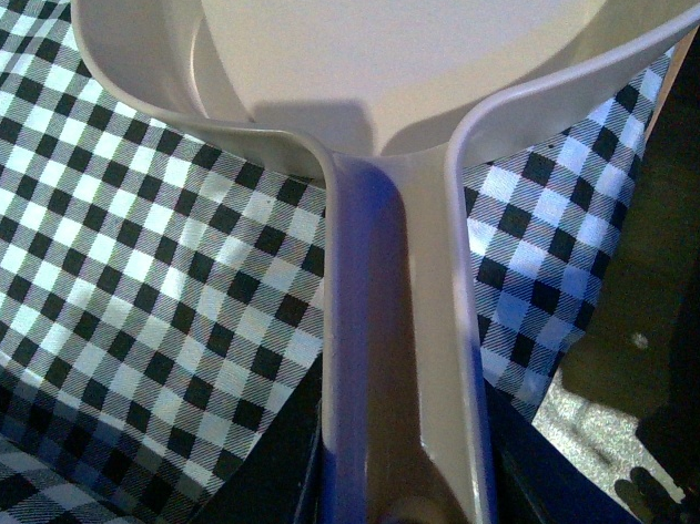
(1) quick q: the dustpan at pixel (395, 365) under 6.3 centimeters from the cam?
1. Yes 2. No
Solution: 2
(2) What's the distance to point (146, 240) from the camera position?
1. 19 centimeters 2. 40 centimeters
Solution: 1
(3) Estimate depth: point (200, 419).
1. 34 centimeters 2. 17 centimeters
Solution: 2
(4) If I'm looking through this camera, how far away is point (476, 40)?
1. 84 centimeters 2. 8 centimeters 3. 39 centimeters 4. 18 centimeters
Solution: 4
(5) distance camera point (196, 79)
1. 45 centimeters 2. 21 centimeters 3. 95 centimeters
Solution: 2
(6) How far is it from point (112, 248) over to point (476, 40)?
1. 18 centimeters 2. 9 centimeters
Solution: 1
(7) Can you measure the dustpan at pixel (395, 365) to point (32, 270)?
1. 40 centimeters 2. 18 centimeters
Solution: 2
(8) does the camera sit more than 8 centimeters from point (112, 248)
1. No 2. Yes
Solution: 2
